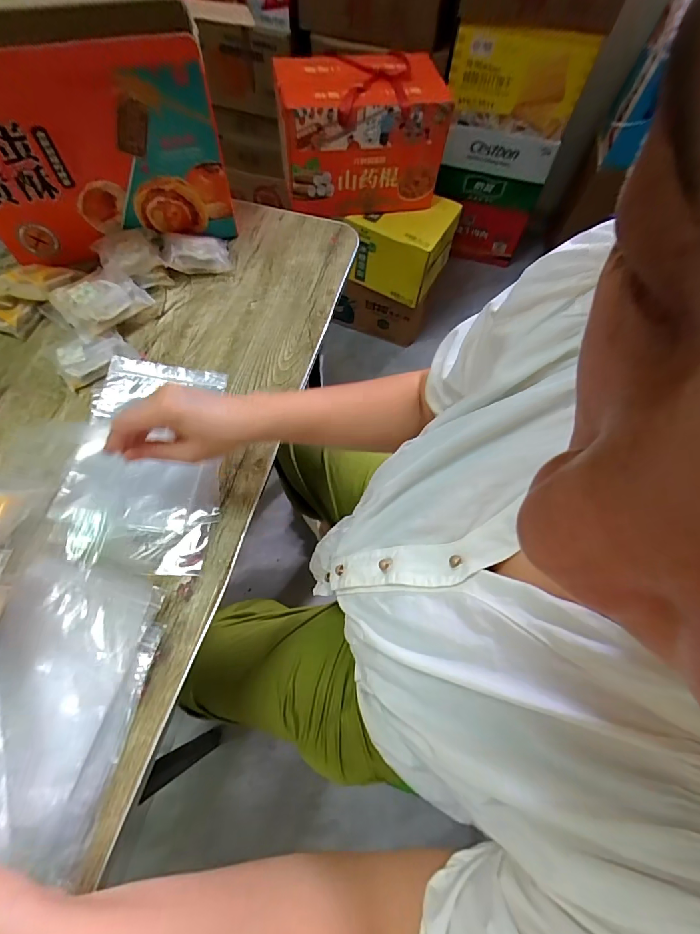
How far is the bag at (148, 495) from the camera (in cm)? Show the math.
Edges: (162, 363), (122, 566)
True size ≈ 24.7 cm
Size in the image = √((162 - 122)² + (566 - 363)²) = 207 px
Focal length ≈ 420 px
Distance from the camera = focal length × true size / size in the image = 420 × 24.7 / 207 = 50.1 cm
